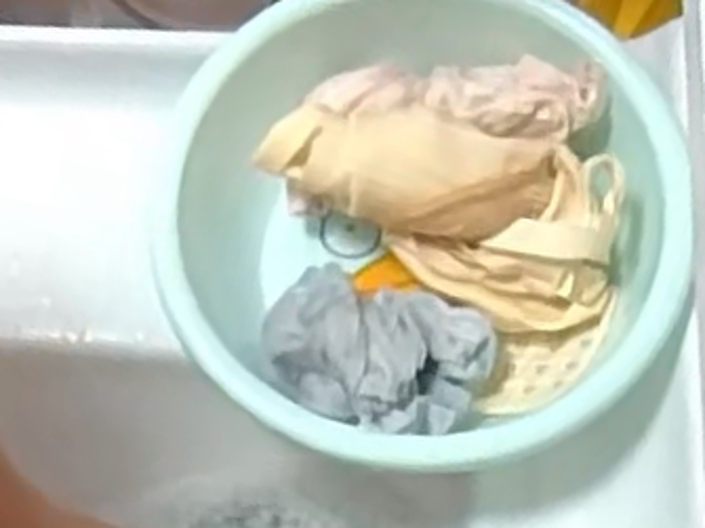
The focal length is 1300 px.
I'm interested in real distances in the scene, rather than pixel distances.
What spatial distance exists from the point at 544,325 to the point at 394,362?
0.074 m

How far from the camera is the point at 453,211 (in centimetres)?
56.8

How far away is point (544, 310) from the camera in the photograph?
583 mm

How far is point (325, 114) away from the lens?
0.579m

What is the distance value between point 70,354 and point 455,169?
206 millimetres

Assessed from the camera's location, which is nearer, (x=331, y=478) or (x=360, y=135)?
(x=360, y=135)

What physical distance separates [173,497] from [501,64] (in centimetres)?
26.3

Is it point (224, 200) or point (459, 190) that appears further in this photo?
point (224, 200)

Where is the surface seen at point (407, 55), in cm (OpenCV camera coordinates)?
(2.5, -9.7, 60.9)

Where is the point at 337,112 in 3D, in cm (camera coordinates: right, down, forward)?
(-0.7, -6.7, 58.4)

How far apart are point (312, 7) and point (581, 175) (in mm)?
146

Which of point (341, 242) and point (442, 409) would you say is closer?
point (442, 409)

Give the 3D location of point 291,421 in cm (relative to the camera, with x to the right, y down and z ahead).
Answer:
(-2.5, 6.4, 52.5)

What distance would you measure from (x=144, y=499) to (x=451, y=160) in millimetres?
232

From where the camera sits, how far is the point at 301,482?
63.9 centimetres

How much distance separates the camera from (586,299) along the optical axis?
58.3 cm

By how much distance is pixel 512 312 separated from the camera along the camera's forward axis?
0.586 metres

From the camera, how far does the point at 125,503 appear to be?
639 millimetres

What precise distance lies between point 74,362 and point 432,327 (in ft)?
0.572

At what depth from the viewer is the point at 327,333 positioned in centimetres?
55.9

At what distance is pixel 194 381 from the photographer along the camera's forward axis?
0.624m
